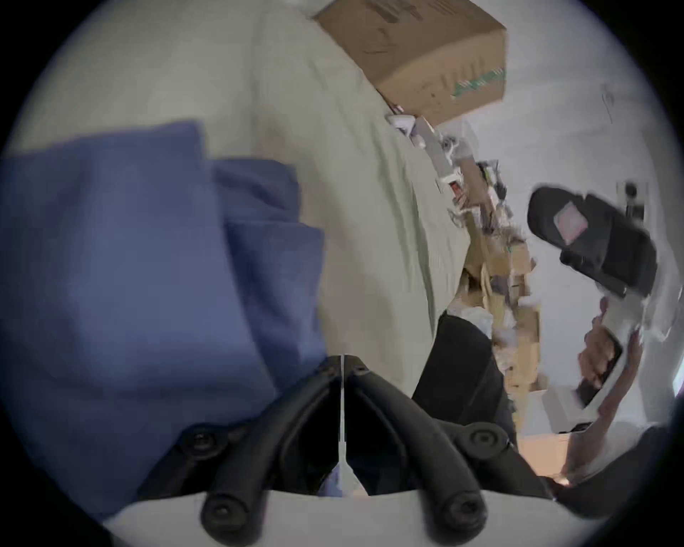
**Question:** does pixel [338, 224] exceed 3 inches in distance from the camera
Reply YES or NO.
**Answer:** YES

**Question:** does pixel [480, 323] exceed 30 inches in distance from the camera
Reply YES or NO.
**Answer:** NO

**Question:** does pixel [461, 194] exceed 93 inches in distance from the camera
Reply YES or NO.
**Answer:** NO

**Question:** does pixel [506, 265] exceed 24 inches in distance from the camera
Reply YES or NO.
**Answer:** YES

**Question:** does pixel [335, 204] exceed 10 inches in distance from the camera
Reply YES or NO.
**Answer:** NO

